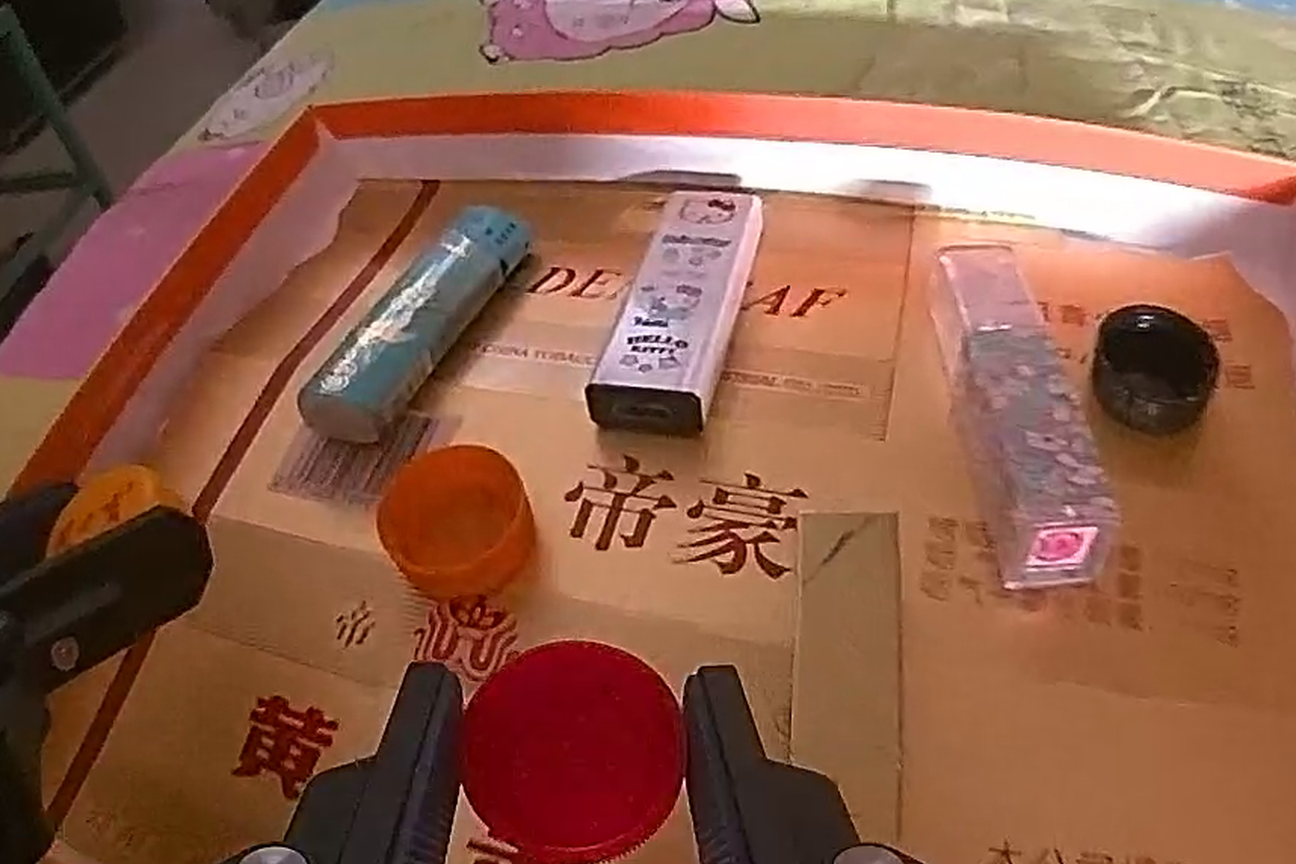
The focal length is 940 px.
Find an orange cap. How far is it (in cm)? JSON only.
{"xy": [458, 530], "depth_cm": 18.5}
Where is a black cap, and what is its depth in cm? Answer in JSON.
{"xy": [1154, 360], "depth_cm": 17.5}
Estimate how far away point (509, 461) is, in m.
0.203
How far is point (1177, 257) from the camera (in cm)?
20.3
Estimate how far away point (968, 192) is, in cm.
22.3
